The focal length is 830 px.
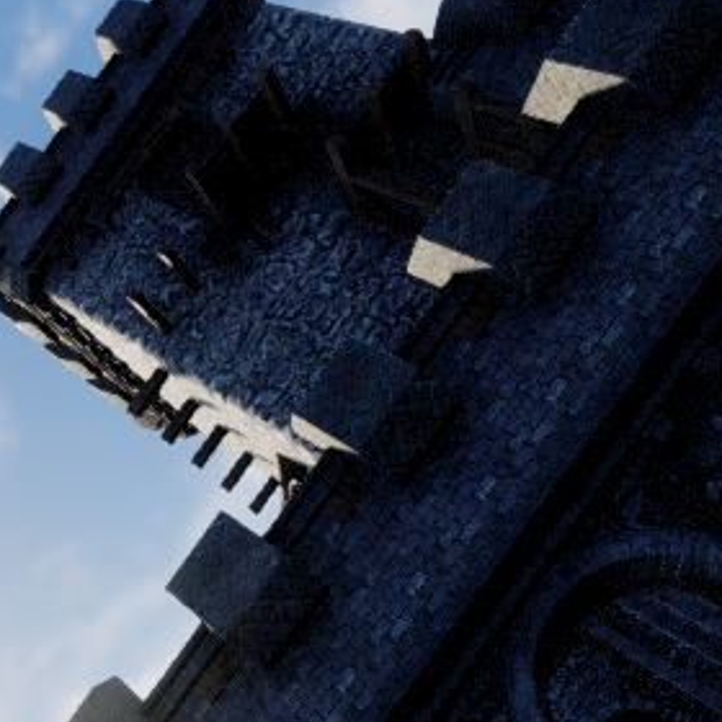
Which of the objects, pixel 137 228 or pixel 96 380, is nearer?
pixel 137 228

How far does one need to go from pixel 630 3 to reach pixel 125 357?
50.4ft

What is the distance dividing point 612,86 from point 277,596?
8.15 meters

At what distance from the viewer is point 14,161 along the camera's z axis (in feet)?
75.7

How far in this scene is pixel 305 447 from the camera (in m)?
17.7

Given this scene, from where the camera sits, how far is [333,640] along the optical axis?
408 inches

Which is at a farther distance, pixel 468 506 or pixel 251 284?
pixel 251 284

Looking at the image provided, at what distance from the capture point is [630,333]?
11.4 m

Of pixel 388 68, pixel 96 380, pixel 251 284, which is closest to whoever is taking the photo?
pixel 251 284

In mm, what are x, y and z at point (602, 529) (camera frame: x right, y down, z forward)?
(2852, 2138, 10744)

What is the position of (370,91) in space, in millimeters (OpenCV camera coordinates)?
(-37, -5274, 18213)

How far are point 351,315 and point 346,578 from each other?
29.1 ft

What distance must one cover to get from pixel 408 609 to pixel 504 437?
2.52 metres

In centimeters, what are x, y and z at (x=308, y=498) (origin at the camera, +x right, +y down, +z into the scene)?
(-77, 194, 1147)

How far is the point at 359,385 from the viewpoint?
37.5 feet

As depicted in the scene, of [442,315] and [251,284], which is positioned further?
[251,284]

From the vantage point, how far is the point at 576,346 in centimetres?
1146

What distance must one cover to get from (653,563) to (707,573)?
58 cm

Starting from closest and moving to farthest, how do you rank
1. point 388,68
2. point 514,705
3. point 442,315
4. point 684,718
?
1. point 514,705
2. point 442,315
3. point 388,68
4. point 684,718

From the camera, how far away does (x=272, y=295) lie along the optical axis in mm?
19617

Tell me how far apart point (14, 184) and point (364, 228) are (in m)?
10.2

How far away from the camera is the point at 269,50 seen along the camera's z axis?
23.3 metres

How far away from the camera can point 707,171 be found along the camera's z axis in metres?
12.1
